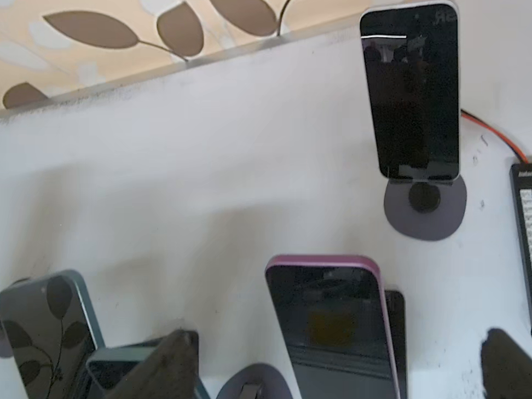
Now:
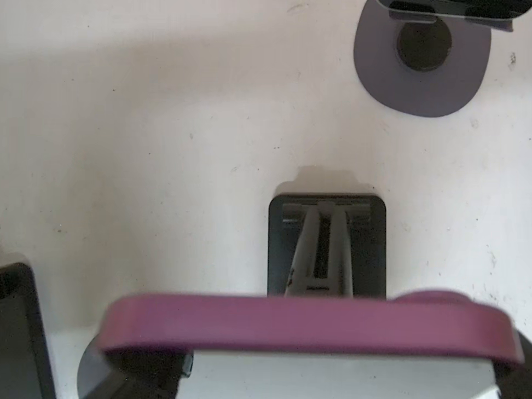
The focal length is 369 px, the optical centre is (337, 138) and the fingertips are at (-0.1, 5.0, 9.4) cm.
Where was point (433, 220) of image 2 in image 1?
[438, 310]
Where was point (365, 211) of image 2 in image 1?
[391, 300]
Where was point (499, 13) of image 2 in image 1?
[445, 177]
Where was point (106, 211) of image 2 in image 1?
[242, 300]
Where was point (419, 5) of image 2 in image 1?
[405, 176]
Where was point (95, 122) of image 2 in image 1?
[240, 248]
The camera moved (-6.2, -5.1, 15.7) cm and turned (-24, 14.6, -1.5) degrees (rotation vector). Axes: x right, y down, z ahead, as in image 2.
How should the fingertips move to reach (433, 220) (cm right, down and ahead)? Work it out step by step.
Match in image 1: (438, 310)
Lens distortion: small
With the camera's turn undone = (438, 310) rotated by (24, -14.6, 1.5) degrees = (334, 142)
Parallax in x = 334 - 433 = -99 px
Pixels from centre = 334 - 337 = -3 px
Depth = (focal length * move right - pixels from centre * move ahead) / parallax = (369 * (-6.2) - (-3) * 15.7) / (-99) = (-2287.8 - (-47.1)) / (-99) = -2240.7 / (-99) = 22.6 cm
Right of the camera ≈ 5.9 cm
Down from the camera ≈ 4.7 cm
From the fingertips = (right, down, depth) - fingertips = (5.9, 4.7, 22.6) - (-0.1, 5.0, 9.4) = (6.0, -0.3, 13.2) cm
Between the fingers? no
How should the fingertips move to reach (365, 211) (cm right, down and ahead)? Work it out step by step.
Match in image 1: (391, 300)
Lens distortion: small, but non-square pixels can throw off triangulation
Depth by eye ≈ 21.4 cm
Right of the camera ≈ 1.6 cm
Down from the camera ≈ 4.0 cm
From the fingertips = (right, down, depth) - fingertips = (1.6, 4.0, 21.4) - (-0.1, 5.0, 9.4) = (1.7, -1.0, 12.0) cm
Between the fingers? no
